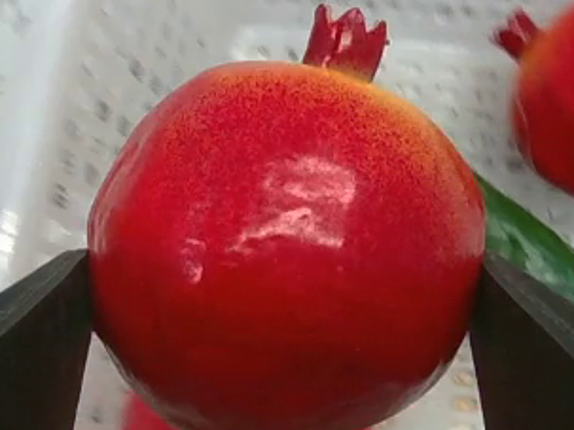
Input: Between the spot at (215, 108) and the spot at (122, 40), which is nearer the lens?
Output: The spot at (215, 108).
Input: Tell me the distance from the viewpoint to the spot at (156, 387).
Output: Around 12.8 cm.
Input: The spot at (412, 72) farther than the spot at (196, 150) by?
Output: Around 19.3 cm.
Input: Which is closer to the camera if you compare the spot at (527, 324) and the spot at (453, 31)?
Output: The spot at (527, 324).
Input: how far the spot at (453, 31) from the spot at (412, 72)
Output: Around 2.4 cm.
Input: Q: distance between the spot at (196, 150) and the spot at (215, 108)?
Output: Around 0.9 cm.
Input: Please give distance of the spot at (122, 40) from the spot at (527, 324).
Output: Around 17.0 cm.
